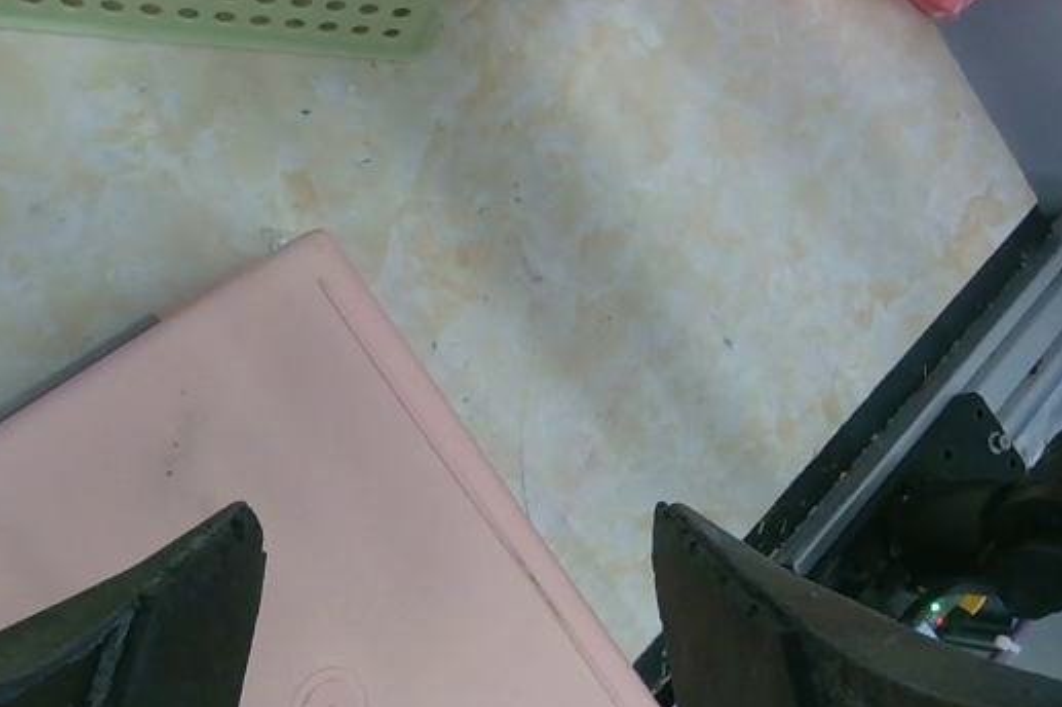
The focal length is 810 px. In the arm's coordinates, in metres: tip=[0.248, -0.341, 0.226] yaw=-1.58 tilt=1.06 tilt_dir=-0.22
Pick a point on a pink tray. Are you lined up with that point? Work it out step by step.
Pink tray: pixel (300, 607)
Going straight down, the gripper lands at: (332, 536)
Offset right in the picture ≈ -0.010 m
Offset up in the picture ≈ -0.023 m
Picture right, in the arm's axes = (cos(yaw), sin(yaw)) = (cos(-1.58), sin(-1.58)) = (-0.009, -1.000)
Picture up, in the arm's axes = (-sin(yaw), cos(yaw)) = (1.000, -0.009)
Move = offset right × picture right + offset up × picture up = -0.010 × (-0.009, -1.000) + (-0.023) × (1.000, -0.009) = (-0.023, 0.010) m
New position = tip + move = (0.248, -0.341) + (-0.023, 0.010) = (0.225, -0.331) m
Length of the move = √((-0.023)² + 0.010²) = 0.025 m
Lined up (within 0.02 m)? 0.025 ≥ 0.02, so no
